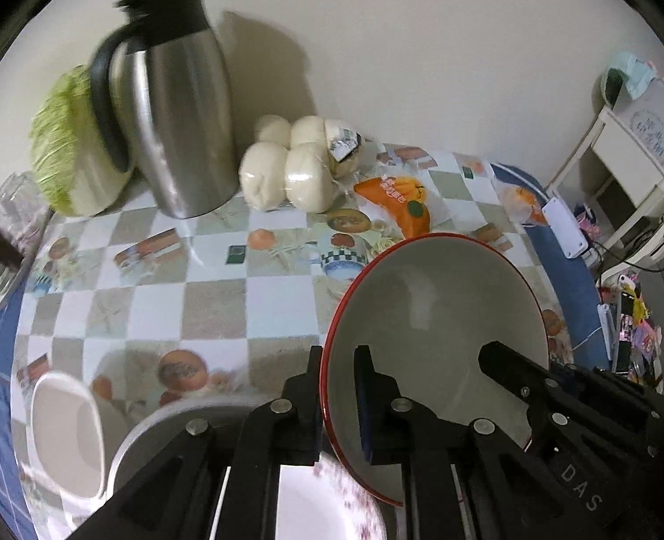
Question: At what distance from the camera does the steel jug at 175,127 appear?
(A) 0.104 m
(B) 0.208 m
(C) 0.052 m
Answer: B

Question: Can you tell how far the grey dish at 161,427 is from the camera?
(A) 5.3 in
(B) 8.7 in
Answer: A

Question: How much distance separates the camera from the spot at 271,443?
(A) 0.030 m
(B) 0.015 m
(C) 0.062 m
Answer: C

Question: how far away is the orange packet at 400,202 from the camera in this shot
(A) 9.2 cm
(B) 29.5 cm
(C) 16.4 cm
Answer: B

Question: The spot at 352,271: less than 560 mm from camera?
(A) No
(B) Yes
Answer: B

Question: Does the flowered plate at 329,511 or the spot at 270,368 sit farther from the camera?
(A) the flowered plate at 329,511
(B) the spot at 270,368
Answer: B

